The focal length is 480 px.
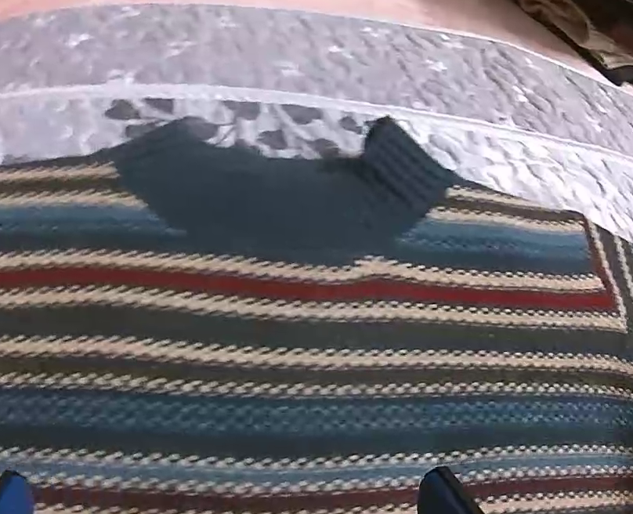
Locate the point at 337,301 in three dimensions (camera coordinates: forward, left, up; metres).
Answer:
(0.226, -0.010, -0.021)

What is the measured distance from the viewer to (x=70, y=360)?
0.182m

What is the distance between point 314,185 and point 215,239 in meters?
0.065

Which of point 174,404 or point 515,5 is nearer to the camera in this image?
point 174,404

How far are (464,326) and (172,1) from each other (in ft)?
1.234

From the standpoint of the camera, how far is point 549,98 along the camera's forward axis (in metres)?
0.414

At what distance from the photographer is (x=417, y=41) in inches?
16.59

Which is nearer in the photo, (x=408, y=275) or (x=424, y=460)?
(x=424, y=460)

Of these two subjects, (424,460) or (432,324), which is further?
(432,324)

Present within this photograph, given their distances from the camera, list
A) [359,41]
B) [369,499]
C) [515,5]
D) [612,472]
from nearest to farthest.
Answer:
1. [369,499]
2. [612,472]
3. [359,41]
4. [515,5]

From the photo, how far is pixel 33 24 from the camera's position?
343 millimetres

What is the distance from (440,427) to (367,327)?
0.190 ft

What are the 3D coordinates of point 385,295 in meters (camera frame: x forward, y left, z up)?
(0.234, -0.034, -0.018)

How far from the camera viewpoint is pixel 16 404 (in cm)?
16.5

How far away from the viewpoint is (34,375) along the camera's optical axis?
0.571 ft

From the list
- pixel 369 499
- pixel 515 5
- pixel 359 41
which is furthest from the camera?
pixel 515 5

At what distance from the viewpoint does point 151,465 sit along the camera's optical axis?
166 mm

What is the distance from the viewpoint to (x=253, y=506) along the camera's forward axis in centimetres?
16.7

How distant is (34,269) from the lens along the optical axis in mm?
201

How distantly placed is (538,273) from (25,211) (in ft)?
0.932

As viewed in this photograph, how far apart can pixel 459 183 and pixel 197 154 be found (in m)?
0.153

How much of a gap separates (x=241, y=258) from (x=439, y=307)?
0.101m

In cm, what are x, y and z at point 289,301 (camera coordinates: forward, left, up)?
(22.0, 1.2, -2.0)
